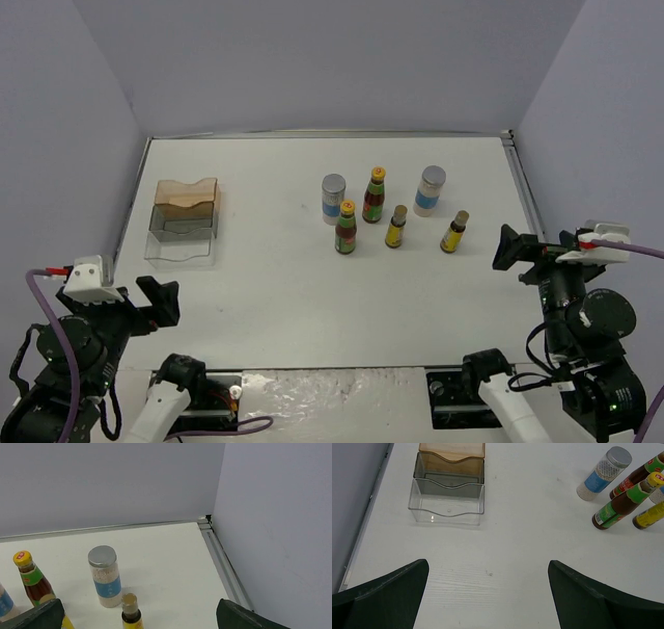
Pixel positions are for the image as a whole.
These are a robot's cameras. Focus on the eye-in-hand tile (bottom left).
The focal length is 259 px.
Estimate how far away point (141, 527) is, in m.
0.826
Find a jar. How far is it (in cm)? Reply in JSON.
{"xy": [104, 575], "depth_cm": 53.8}
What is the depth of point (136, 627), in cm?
47.9
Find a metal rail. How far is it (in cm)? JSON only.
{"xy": [225, 569], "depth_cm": 70.0}
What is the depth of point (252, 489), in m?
0.593
